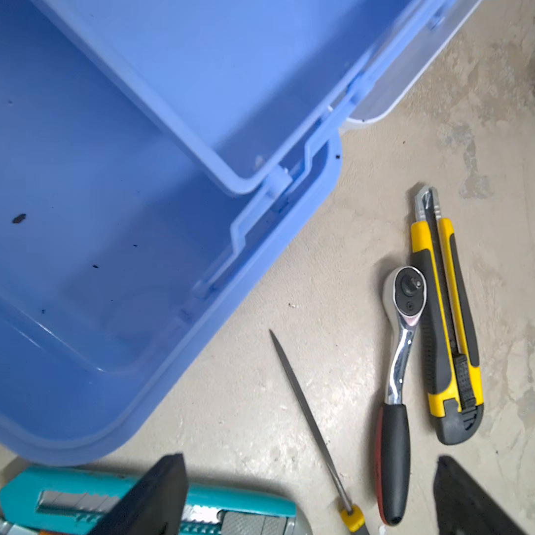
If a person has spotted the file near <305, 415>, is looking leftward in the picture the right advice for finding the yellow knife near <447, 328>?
no
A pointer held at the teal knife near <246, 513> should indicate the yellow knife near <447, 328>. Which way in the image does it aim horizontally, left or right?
right
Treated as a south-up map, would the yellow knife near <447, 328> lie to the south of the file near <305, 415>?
yes
